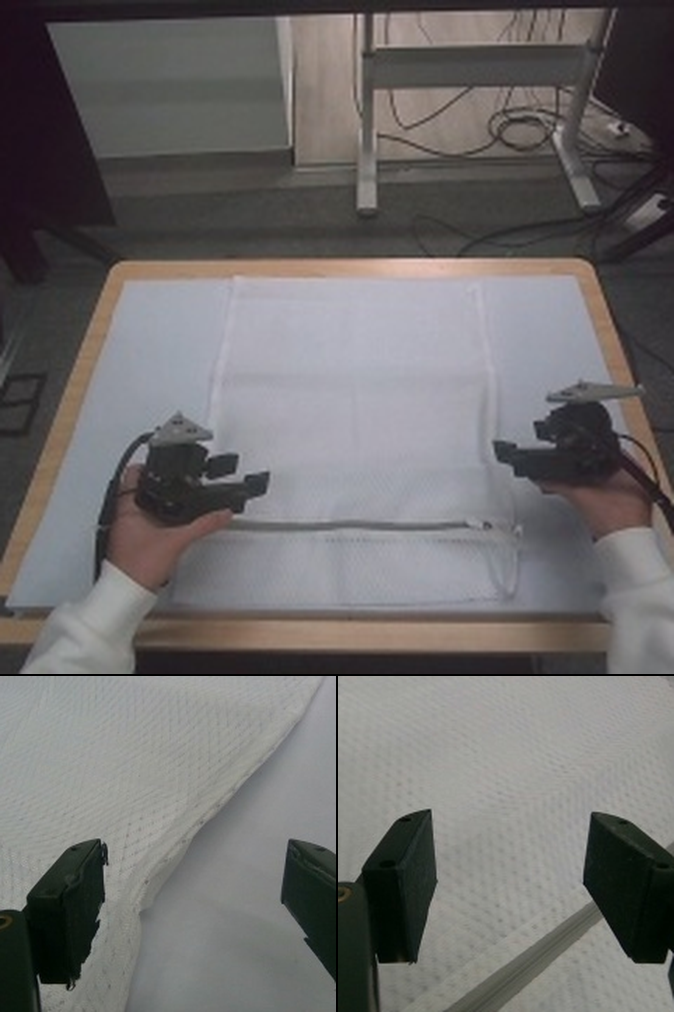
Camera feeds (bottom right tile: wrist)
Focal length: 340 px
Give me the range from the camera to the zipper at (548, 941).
About 0.170 m
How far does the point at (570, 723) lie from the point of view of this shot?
About 0.253 m
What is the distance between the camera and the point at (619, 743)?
About 0.259 m
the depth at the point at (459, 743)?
About 0.210 m
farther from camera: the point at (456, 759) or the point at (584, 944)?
The point at (456, 759)
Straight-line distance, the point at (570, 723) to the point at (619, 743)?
About 0.041 m
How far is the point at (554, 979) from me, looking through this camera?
About 0.162 m
